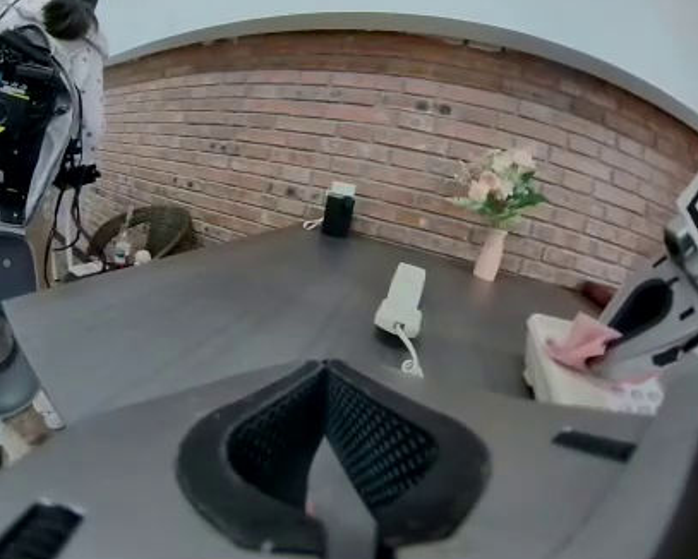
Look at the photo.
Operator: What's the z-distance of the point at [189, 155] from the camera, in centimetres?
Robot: 90.9
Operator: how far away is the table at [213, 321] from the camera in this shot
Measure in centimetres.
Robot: 25.2
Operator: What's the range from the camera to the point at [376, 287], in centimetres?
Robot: 45.3
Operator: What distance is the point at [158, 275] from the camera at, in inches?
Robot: 11.7
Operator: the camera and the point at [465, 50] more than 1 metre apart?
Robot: no
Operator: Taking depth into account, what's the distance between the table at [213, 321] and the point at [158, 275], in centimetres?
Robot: 13.1
